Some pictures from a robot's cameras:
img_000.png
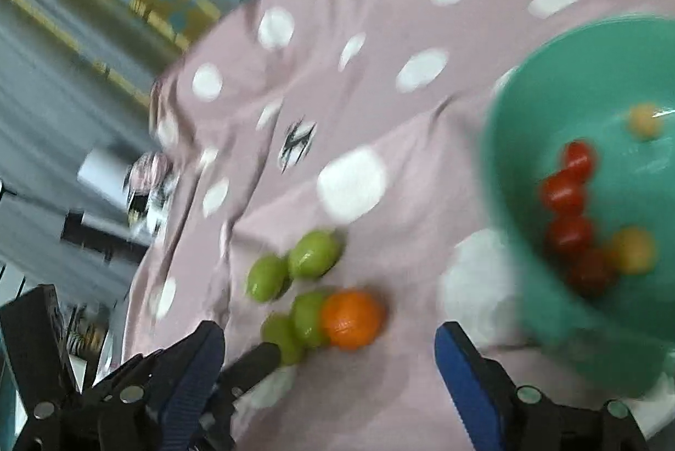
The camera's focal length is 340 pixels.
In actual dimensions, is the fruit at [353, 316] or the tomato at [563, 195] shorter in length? The tomato.
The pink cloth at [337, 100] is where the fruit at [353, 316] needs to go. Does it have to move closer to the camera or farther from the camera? Farther.
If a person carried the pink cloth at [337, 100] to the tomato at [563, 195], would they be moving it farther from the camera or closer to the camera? Closer.
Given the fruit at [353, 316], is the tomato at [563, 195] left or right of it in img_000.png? Right.
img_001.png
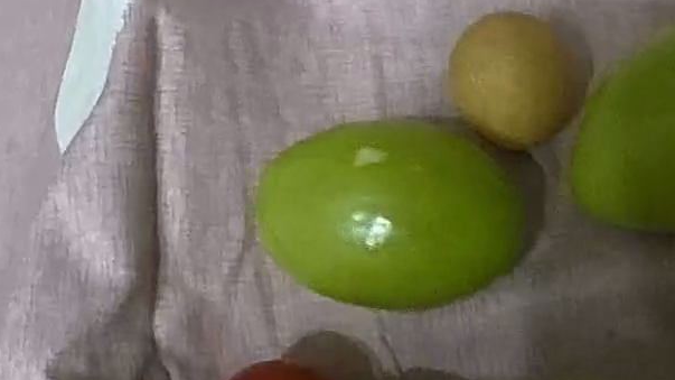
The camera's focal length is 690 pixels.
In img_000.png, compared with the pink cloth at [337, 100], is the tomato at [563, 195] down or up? Down.
